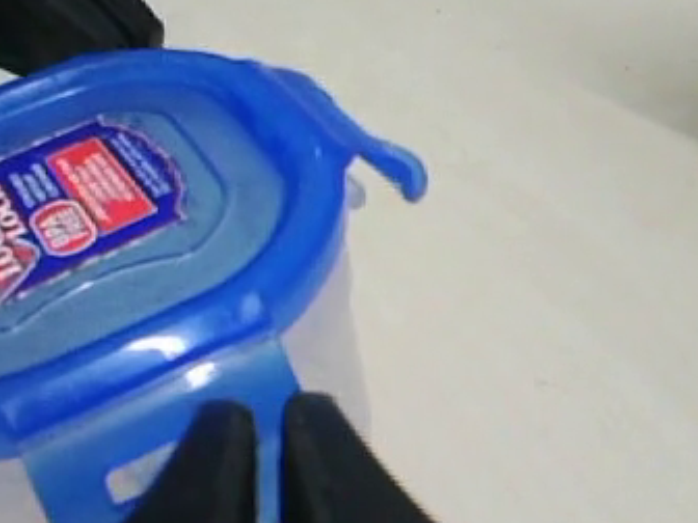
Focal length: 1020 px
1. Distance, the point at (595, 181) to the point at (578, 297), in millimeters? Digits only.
75
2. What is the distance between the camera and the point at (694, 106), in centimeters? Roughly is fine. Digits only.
48
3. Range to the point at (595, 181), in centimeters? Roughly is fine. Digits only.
45
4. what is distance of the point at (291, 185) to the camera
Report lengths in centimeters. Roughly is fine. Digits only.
15
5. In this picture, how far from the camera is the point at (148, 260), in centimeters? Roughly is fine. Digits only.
14
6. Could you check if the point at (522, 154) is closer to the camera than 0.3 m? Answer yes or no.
No
